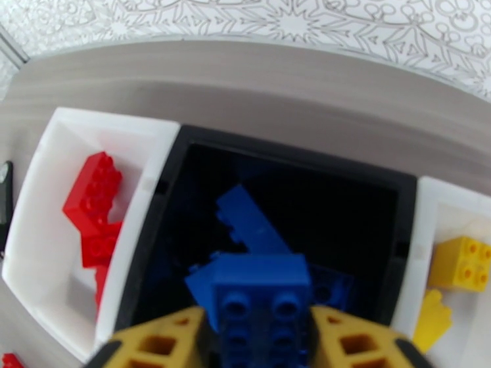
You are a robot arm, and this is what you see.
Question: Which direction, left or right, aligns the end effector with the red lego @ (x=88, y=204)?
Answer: left

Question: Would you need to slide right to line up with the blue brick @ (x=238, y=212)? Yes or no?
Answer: no

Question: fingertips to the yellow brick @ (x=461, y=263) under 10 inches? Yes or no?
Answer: yes

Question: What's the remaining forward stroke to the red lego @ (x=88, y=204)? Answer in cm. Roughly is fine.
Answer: ~8 centimetres

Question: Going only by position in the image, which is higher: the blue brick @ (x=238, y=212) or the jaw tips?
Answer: the blue brick @ (x=238, y=212)

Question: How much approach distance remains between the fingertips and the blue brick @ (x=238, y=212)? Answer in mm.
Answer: ~77 millimetres

